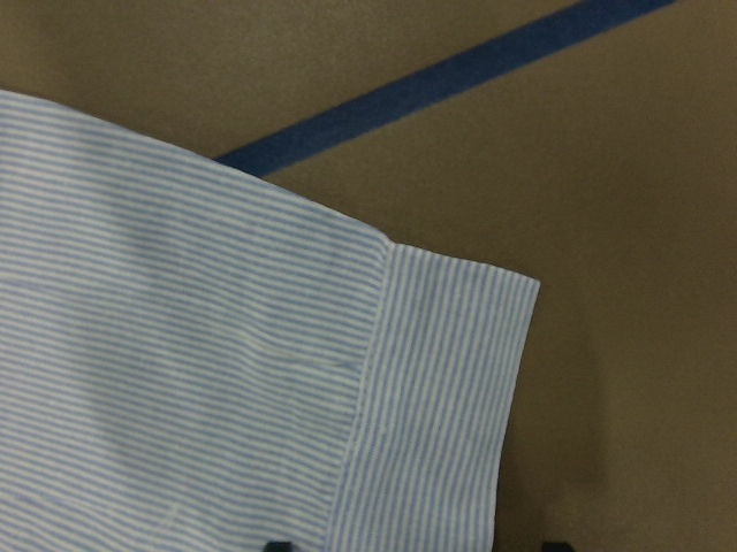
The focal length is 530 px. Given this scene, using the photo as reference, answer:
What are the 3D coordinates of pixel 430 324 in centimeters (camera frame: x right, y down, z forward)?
(1.7, 1.4, 14.7)

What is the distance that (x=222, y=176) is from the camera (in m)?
0.152

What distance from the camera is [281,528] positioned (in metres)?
0.150

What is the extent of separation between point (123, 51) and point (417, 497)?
0.151 m

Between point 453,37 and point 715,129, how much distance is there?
0.250 ft

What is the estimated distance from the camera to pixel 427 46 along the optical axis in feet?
0.485

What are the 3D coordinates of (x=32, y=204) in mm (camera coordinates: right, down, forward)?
(-99, -21, 156)

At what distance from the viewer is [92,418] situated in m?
0.160

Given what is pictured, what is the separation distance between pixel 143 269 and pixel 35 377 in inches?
1.86

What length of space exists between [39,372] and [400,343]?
0.109 meters

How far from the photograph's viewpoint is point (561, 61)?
146mm

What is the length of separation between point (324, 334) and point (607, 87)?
104 millimetres

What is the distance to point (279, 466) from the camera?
15.2 cm

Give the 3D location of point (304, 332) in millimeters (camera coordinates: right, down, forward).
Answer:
(-19, 17, 151)

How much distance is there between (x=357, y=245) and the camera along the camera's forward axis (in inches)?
5.90

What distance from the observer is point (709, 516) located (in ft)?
0.498

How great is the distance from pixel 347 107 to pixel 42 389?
12.4 cm

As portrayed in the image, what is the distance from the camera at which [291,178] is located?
152mm
